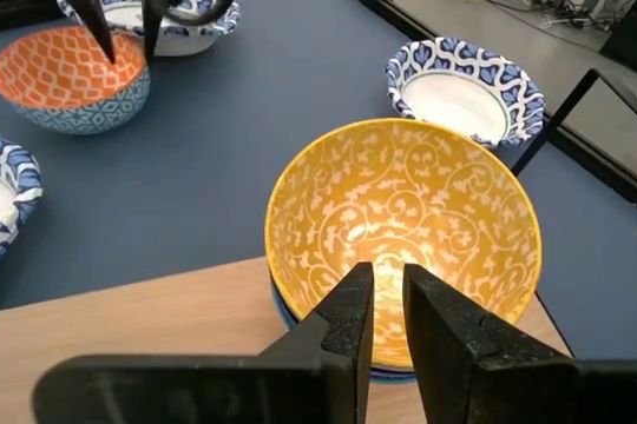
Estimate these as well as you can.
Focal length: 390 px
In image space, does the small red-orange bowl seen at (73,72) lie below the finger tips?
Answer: No
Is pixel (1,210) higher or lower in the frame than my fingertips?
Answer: Higher
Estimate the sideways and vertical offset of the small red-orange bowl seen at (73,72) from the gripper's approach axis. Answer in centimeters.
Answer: 29.3 centimeters to the left / 5.5 centimeters up
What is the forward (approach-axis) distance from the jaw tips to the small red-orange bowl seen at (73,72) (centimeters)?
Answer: About 31.0 centimeters
